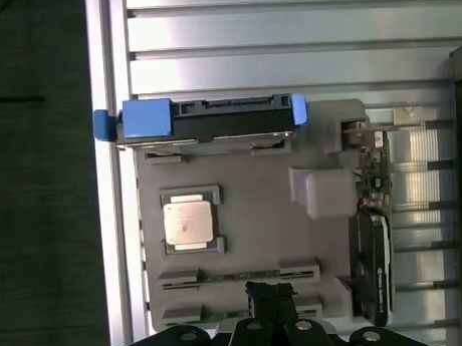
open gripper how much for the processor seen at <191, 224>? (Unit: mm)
43mm
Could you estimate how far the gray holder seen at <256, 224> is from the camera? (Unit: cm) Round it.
37cm
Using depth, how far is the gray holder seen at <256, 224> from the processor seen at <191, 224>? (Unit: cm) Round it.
6cm
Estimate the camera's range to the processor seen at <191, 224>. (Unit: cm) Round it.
36cm
